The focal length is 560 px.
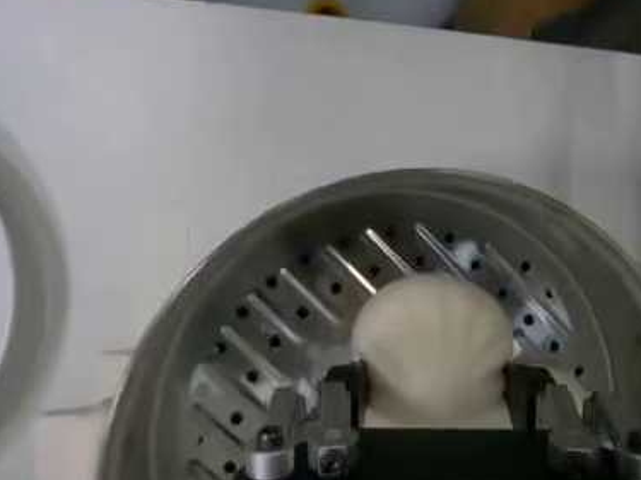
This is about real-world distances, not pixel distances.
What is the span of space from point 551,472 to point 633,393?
0.741 feet

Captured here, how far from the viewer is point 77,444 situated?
0.273 meters

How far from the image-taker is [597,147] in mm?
494

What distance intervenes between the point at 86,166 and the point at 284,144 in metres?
0.151

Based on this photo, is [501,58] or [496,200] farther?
[501,58]

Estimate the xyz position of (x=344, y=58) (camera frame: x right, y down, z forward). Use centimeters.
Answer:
(2.2, -15.3, 47.5)

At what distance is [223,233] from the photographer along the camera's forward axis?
470 millimetres

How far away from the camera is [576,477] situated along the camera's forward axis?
13.5cm

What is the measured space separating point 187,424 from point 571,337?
0.773ft

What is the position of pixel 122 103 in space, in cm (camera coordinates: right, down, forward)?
(-15.1, -10.6, 46.3)

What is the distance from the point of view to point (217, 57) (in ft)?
1.535

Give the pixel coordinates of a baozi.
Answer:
(433, 351)

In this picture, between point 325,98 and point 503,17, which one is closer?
point 325,98

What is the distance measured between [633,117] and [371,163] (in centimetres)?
26.0

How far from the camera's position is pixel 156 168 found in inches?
18.33

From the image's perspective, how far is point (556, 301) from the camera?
13.17 inches

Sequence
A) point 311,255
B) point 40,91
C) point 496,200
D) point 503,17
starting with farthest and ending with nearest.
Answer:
point 503,17 > point 40,91 > point 311,255 > point 496,200

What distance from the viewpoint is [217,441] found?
1.069 ft
